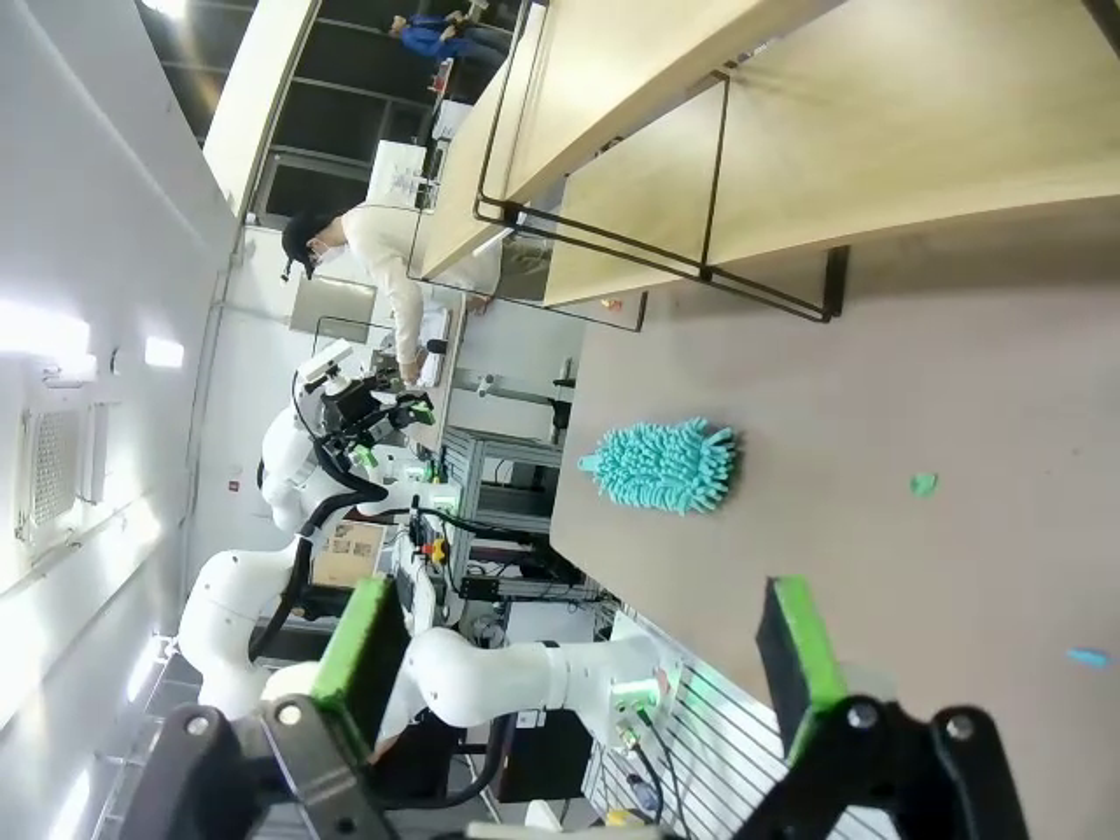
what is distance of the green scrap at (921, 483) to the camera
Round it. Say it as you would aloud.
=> Forty-five centimetres.
